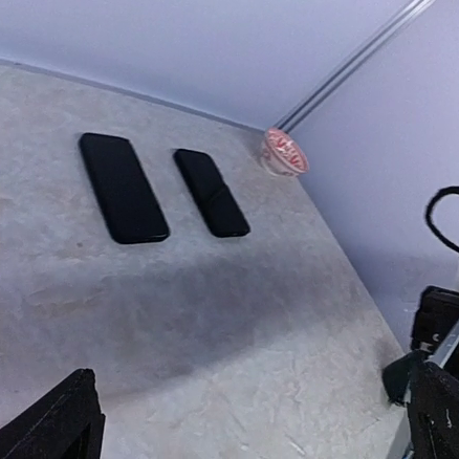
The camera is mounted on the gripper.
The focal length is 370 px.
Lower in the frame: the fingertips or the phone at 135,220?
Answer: the fingertips
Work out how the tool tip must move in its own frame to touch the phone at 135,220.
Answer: left by 12.1 cm / down by 9.3 cm / forward by 27.7 cm
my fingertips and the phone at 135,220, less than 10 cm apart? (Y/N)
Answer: N
